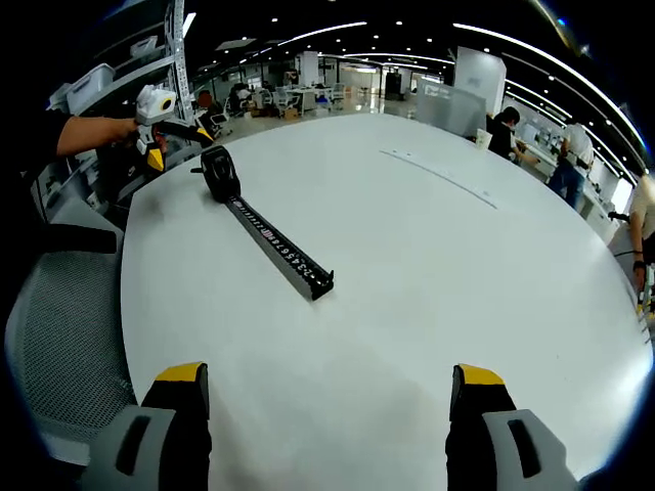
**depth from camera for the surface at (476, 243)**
24.8 cm

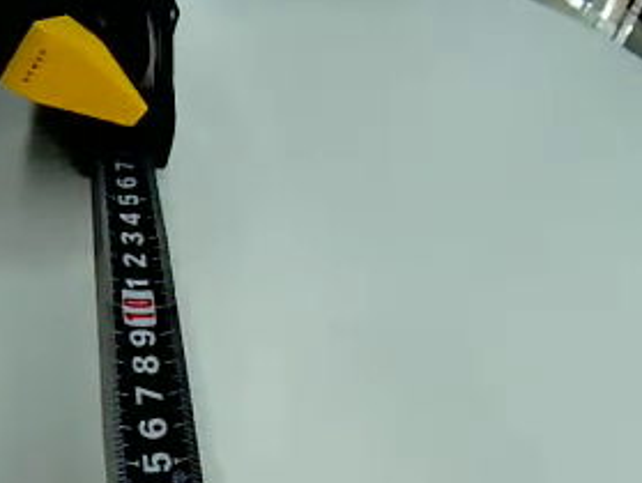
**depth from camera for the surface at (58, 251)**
16.3 cm

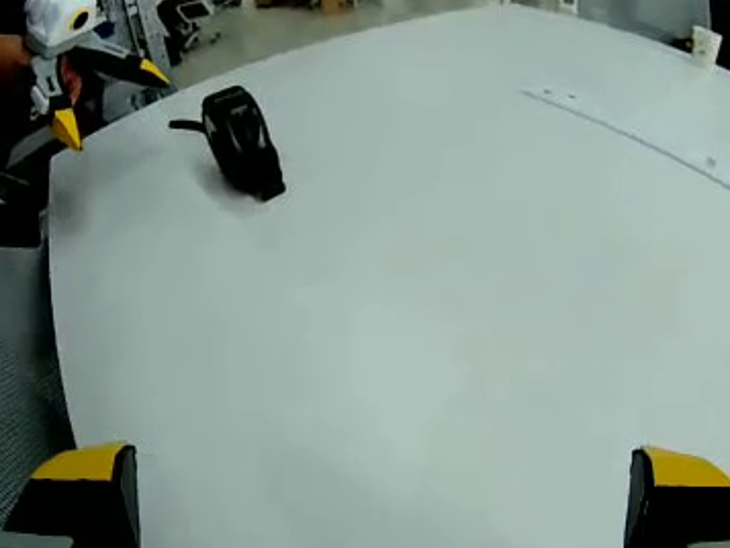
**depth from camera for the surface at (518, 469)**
19.2 cm

